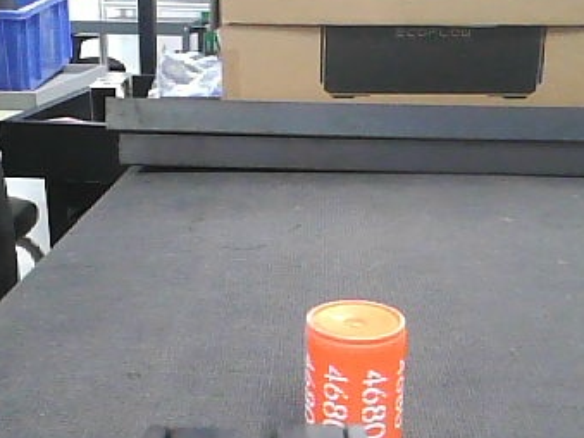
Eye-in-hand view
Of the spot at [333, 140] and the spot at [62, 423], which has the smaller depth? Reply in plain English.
Of the spot at [333, 140] and the spot at [62, 423], the lower depth value goes to the spot at [62, 423].
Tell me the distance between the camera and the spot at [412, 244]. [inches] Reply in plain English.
The z-distance from the camera to the spot at [412, 244] is 28.5 inches.
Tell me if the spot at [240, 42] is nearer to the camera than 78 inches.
yes
